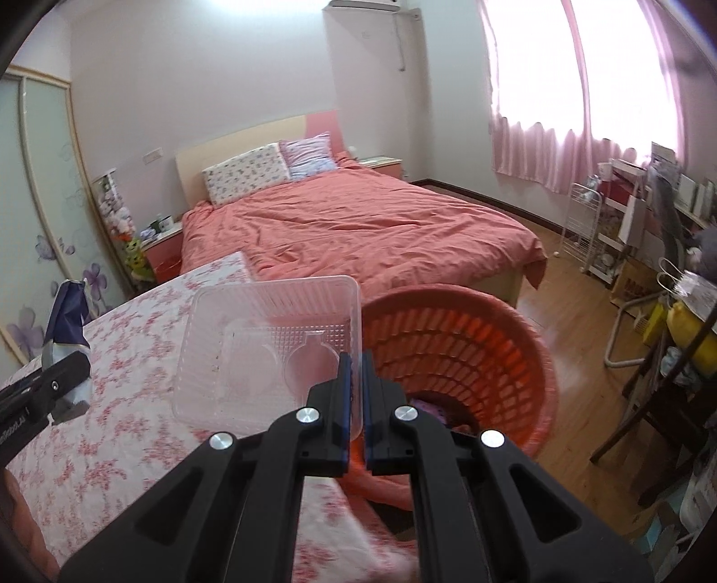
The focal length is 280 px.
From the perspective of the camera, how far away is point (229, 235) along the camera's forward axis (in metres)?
1.382

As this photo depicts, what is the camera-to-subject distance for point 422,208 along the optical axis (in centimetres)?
128.2

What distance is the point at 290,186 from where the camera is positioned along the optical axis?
1.993m

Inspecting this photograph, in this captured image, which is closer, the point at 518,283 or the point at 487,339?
the point at 487,339

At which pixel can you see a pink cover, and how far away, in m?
(358, 225), 1.225 m

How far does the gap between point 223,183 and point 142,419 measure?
2.115 metres

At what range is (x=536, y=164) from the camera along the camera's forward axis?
5.914 ft

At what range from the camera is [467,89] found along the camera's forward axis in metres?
2.042

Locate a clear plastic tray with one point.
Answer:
(268, 347)

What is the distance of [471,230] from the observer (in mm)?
1027

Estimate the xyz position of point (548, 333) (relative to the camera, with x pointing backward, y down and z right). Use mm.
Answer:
(-1145, 209, 947)

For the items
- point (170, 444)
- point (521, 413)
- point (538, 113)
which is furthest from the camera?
point (538, 113)

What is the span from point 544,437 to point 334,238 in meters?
1.052

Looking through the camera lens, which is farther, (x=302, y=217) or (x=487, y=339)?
(x=302, y=217)

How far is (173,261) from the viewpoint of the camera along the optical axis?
1.859 meters

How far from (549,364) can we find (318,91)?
109.59 inches

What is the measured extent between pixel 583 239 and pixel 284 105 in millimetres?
2806

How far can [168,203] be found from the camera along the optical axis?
1.964 meters

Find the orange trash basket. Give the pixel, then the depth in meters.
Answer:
(530, 351), 0.277 meters

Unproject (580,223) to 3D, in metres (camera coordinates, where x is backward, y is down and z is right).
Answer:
(-1.633, -0.539, 1.758)
